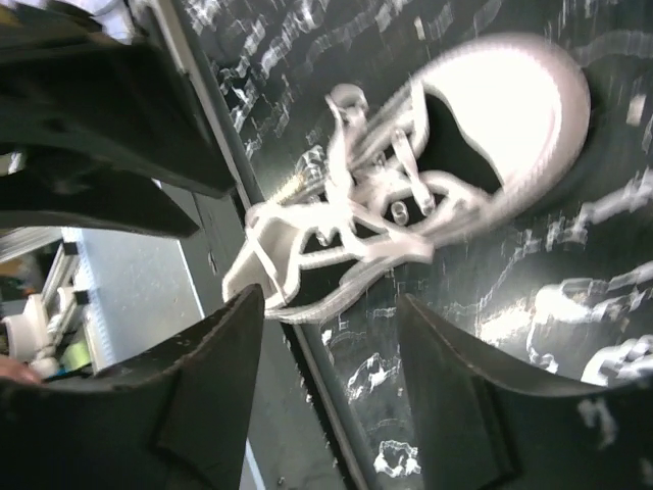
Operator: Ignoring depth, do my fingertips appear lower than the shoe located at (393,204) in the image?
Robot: yes
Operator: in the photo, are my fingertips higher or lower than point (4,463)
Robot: higher
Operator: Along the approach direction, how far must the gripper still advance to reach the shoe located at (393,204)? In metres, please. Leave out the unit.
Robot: 0.074
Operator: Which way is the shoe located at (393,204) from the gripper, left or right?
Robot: right
